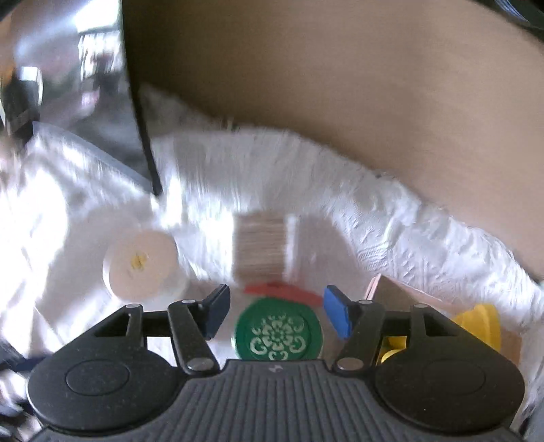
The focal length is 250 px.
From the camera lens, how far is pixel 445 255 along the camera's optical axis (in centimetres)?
26.4

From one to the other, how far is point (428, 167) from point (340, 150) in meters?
0.109

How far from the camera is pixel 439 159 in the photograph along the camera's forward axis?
229mm

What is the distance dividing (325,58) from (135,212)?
345mm

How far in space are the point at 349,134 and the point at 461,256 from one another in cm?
20.8

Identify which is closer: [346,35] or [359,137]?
[346,35]

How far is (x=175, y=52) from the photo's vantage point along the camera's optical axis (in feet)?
0.954

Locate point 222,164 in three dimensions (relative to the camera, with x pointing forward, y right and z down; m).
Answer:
(0.322, -0.066, -0.080)

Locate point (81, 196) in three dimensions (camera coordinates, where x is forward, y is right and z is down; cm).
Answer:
(34.0, -32.5, -5.1)

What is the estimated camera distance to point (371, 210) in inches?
11.33

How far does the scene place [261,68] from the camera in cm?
26.4

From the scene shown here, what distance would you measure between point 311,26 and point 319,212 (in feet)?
0.707

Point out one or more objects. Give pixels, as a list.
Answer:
- green lid (277, 333)

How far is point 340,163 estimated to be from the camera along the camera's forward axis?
0.956 ft

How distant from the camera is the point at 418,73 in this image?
0.181m

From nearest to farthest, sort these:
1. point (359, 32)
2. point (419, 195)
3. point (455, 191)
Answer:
point (359, 32), point (455, 191), point (419, 195)

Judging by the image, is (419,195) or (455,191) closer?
(455,191)

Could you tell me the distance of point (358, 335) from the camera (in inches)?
2.75
